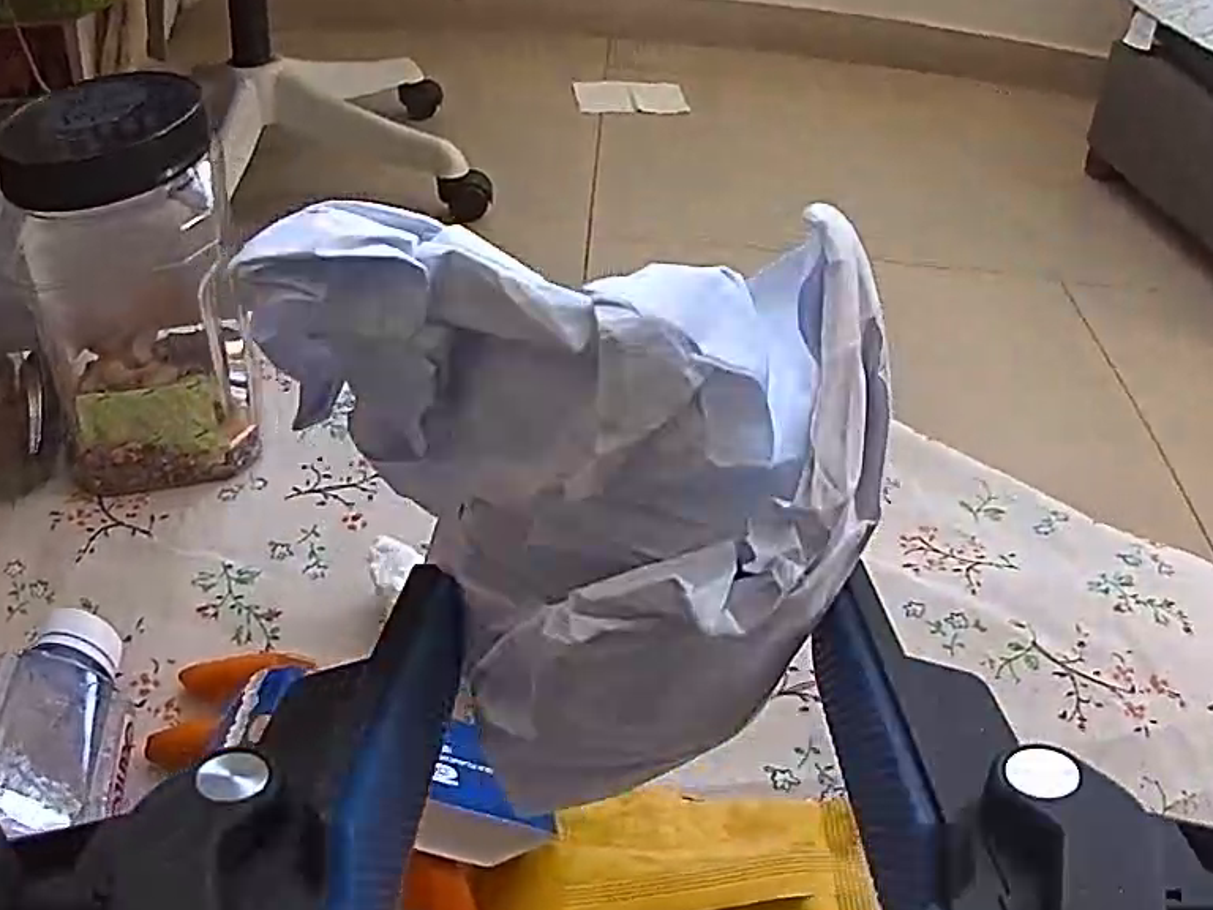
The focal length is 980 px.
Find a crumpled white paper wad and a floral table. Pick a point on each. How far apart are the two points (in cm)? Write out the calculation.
Crumpled white paper wad: at (627, 462), depth ≈ 10.0 cm
Floral table: at (1054, 620), depth ≈ 37.1 cm
Gap in the image plane ≈ 20.2 cm
Depth gap = 37.1 - 10.0 = 27.1 cm
Distance = √(gap in the image plane² + depth gap²) = √(20.2² + 27.1²) = 33.8 cm
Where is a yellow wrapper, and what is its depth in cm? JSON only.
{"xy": [675, 904], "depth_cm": 24.8}
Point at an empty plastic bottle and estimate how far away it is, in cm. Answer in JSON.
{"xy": [43, 722], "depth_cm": 25.1}
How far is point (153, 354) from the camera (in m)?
0.372
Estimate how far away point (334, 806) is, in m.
0.071
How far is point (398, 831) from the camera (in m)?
0.080
